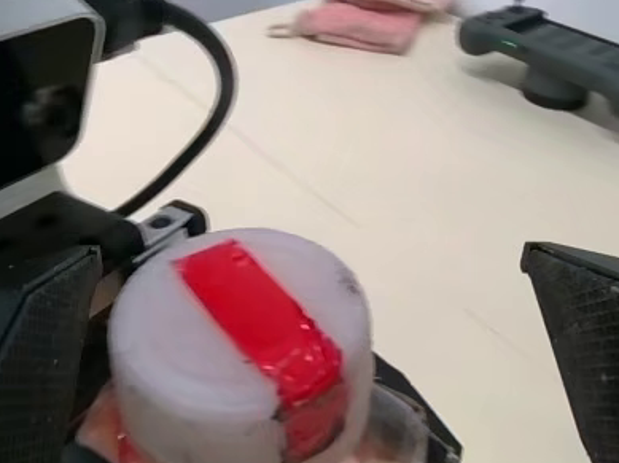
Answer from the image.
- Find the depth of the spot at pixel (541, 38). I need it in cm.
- 62.4 cm
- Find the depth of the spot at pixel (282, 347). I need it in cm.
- 9.4 cm
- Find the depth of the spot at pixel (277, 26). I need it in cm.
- 75.0 cm
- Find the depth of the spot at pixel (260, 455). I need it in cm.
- 9.2 cm
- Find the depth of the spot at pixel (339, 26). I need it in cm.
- 72.6 cm
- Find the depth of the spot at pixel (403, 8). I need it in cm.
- 76.6 cm
